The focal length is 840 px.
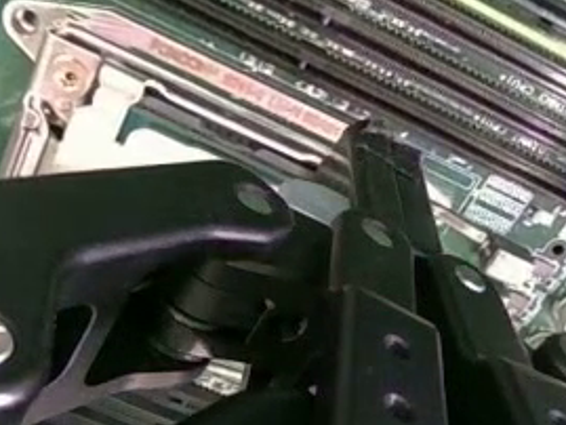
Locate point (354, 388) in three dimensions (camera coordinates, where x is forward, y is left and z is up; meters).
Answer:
(0.084, -0.007, -0.018)

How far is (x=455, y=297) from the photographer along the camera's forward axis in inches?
4.71

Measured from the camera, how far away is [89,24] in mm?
168

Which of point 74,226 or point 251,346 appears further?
point 251,346

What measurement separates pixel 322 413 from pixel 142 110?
105 mm

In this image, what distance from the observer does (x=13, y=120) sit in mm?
182

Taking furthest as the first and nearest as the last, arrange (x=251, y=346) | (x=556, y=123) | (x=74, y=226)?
1. (x=556, y=123)
2. (x=251, y=346)
3. (x=74, y=226)

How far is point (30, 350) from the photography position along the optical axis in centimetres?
7.6

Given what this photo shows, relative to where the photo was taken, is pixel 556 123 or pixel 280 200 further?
pixel 556 123

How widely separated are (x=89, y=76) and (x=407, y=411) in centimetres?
11.1

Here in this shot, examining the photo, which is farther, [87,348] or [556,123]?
[556,123]

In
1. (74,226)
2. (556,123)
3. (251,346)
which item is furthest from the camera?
(556,123)

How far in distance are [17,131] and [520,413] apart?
0.12 meters

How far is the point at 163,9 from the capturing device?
0.543 ft

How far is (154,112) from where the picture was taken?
0.17 m

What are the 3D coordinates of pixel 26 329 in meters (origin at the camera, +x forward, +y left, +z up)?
(0.078, 0.024, -0.011)

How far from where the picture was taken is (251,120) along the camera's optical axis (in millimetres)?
175

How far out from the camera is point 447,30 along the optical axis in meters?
0.16

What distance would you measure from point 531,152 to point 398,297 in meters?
0.08

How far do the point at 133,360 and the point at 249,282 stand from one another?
1.8 cm

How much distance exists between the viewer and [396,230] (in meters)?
0.13

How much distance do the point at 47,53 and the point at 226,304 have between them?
3.25 inches

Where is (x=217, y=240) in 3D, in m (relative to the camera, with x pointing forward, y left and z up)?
(0.107, 0.008, -0.004)
